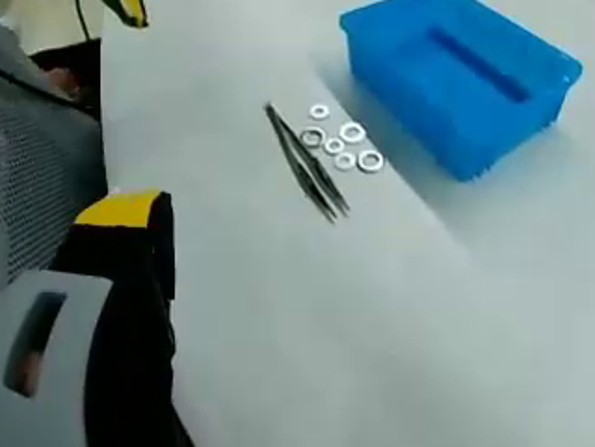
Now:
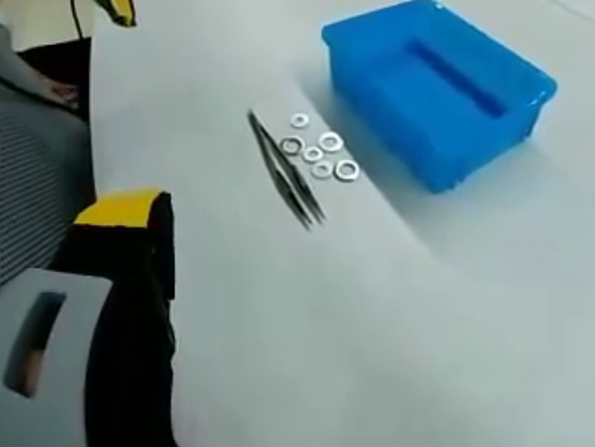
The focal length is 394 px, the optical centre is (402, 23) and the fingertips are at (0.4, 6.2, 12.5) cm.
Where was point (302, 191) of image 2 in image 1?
[325, 183]
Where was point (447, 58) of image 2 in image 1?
[468, 44]
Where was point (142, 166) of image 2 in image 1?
[154, 165]
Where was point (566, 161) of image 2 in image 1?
[589, 144]
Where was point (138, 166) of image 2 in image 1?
[150, 166]
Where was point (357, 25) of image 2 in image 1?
[376, 12]
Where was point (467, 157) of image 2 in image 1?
[493, 144]
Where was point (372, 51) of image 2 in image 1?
[393, 38]
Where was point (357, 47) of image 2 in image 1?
[377, 35]
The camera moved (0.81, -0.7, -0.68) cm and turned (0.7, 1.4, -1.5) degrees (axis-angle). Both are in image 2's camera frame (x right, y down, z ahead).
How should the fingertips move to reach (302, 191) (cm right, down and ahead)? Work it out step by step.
Match in image 1: (325, 183)
Lens distortion: too large to triangulate
Depth ≈ 24.7 cm
Right of the camera ≈ -6.8 cm
Down from the camera ≈ 11.5 cm
From the fingertips = (right, down, depth) - fingertips = (-6.8, 11.5, 24.7) - (0.4, 6.2, 12.5) = (-7.2, 5.3, 12.2) cm
Between the fingers? no
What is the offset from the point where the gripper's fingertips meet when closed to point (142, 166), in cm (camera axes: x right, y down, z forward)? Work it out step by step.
Match in image 1: (154, 165)
Lens distortion: too large to triangulate
Depth ≈ 23.9 cm
Right of the camera ≈ -19.9 cm
Down from the camera ≈ 11.0 cm
From the fingertips = (right, down, depth) - fingertips = (-19.9, 11.0, 23.9) - (0.4, 6.2, 12.5) = (-20.3, 4.8, 11.4) cm
Between the fingers? no
